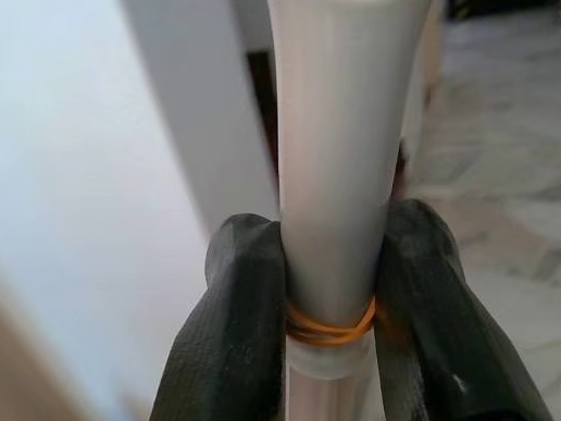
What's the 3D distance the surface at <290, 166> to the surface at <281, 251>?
1.6 cm
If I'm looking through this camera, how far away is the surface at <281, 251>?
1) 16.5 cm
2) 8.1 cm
2
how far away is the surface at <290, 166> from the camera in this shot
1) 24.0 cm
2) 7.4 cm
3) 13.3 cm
2
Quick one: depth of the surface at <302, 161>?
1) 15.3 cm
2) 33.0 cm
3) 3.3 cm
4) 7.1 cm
4
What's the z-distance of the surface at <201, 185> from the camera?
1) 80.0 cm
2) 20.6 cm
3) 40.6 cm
3
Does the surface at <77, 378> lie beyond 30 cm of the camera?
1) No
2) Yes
2
